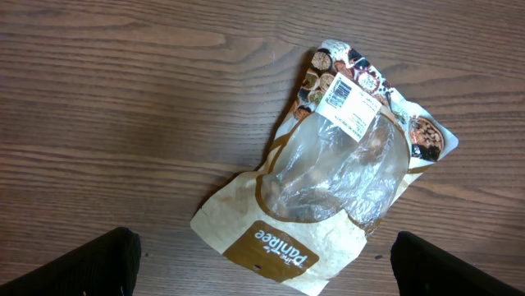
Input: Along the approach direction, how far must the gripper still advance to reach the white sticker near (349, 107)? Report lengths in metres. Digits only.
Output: 0.139
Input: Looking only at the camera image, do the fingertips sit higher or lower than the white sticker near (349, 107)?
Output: lower
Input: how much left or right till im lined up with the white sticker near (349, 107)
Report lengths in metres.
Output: 0.070 right
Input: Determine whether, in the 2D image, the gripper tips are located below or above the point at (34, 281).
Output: above
